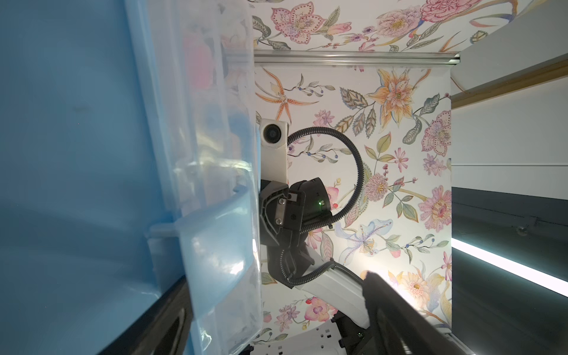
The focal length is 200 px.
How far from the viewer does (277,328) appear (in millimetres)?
753

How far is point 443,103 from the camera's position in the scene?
0.790 meters

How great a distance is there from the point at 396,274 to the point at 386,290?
0.890 meters

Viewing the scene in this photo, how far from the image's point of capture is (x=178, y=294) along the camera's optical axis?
79mm

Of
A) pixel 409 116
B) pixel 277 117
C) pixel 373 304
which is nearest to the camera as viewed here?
pixel 373 304

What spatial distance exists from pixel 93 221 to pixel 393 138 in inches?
34.48

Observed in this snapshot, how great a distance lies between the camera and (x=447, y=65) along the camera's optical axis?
0.788 meters

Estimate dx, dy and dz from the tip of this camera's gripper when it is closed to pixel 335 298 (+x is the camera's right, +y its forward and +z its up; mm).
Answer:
(99, 264, -161)

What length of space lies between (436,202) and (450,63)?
50.9 cm

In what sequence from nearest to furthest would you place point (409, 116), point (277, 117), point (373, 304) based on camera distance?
1. point (373, 304)
2. point (277, 117)
3. point (409, 116)

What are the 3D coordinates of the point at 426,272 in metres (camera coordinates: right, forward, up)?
(0.582, 0.798, -0.376)

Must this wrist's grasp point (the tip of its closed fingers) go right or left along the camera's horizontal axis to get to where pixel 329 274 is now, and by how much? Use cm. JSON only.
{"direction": "right", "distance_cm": 8.5}

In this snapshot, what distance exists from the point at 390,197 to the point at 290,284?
62.5cm

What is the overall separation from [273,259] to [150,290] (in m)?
0.225

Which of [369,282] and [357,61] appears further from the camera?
[357,61]

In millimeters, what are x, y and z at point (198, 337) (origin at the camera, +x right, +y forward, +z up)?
(-40, 96, -75)

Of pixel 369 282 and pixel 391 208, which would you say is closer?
pixel 369 282

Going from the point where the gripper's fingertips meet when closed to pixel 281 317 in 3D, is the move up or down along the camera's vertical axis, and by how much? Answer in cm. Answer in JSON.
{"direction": "down", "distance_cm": 46.2}

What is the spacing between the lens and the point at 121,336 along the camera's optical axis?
6.0 cm

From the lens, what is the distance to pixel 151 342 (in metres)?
0.064

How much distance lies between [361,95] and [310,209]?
0.613 m

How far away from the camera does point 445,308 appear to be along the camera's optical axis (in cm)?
80.7

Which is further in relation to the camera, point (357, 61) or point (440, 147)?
point (440, 147)

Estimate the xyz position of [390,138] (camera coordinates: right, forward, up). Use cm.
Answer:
(42.4, 77.4, 12.6)

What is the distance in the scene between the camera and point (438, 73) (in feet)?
2.580

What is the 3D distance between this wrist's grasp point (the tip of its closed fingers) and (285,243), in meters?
0.139

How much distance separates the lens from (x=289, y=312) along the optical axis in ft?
2.479
